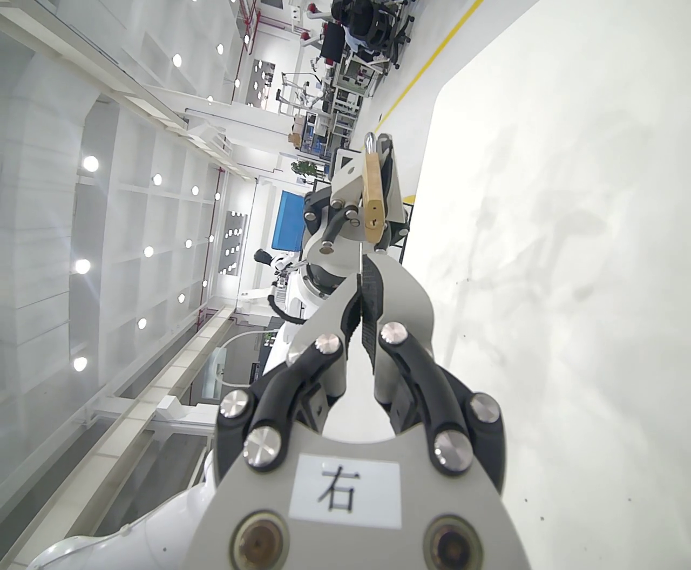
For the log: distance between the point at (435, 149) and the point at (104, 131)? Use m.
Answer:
About 4.79 m
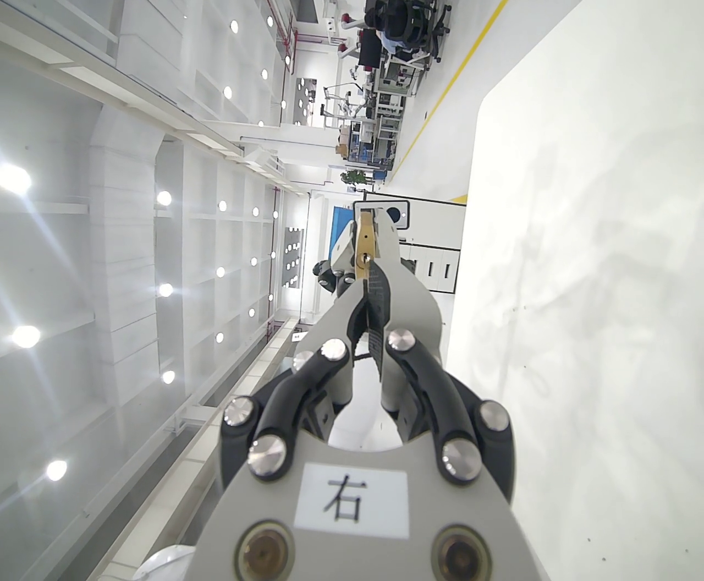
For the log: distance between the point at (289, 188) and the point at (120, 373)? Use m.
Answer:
About 5.01 m
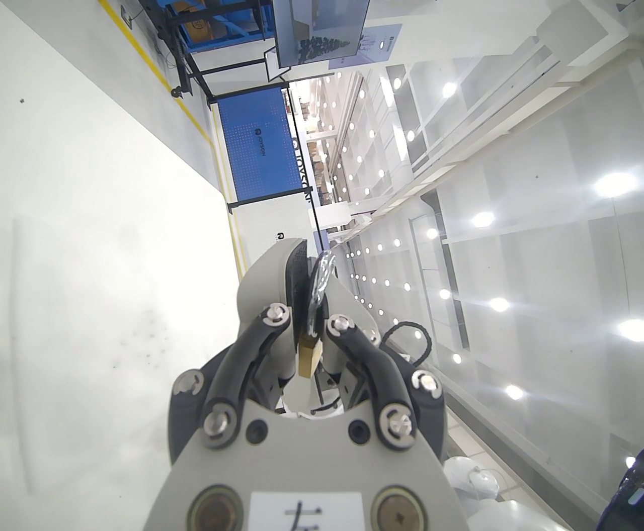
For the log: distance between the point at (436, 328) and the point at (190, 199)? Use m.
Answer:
About 7.22 m
